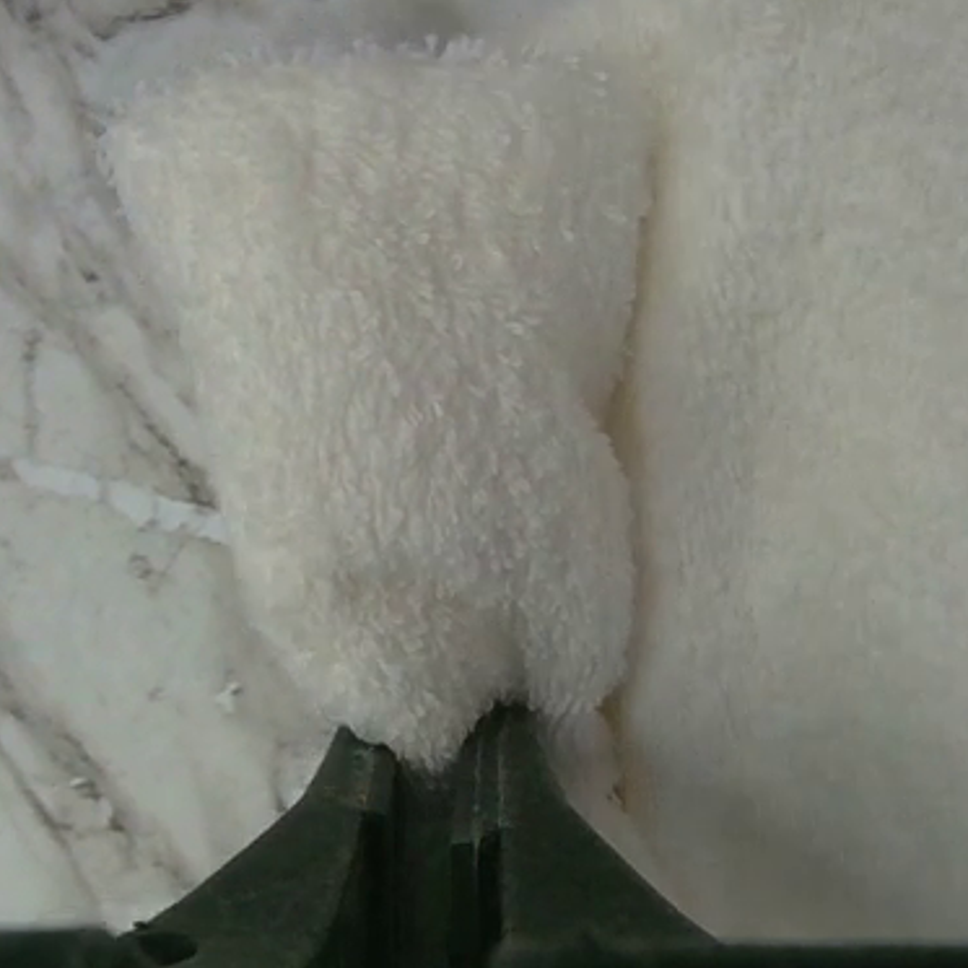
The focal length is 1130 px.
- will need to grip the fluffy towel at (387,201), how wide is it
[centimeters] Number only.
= 5.3
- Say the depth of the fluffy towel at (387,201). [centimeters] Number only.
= 12.8
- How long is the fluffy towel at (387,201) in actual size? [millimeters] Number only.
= 82
